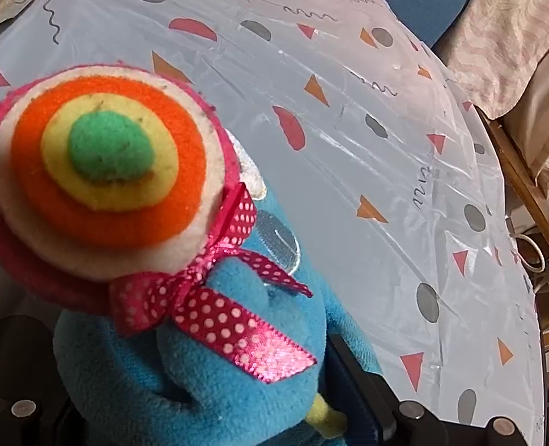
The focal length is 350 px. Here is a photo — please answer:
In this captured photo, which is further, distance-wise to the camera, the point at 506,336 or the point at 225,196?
the point at 506,336

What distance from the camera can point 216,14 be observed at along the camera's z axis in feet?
0.866

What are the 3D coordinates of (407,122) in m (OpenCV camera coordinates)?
(0.144, -0.107, 0.343)

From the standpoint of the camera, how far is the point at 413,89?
1.187 feet

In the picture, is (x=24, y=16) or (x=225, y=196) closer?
(x=225, y=196)

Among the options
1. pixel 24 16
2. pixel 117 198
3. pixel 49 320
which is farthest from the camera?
pixel 24 16

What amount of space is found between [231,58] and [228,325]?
0.743ft

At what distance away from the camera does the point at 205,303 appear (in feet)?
0.205

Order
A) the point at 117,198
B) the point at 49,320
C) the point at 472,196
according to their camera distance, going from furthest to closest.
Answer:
the point at 472,196 > the point at 49,320 > the point at 117,198

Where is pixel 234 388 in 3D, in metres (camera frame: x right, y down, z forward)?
(-0.007, 0.031, 0.060)

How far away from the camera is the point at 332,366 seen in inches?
3.72

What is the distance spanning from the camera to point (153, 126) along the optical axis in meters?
0.068

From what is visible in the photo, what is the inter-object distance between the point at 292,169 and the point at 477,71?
0.848m

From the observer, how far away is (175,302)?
0.061 meters

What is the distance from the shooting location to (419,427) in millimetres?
68

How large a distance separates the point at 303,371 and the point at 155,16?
255mm

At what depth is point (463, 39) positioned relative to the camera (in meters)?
0.705

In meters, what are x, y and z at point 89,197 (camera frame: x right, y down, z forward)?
(-0.033, -0.005, 0.056)

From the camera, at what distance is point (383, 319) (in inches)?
7.72

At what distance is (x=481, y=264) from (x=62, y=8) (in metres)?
0.414

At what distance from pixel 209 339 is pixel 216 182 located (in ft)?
0.111

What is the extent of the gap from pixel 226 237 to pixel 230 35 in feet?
0.786

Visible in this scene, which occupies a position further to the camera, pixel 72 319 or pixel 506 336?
pixel 506 336
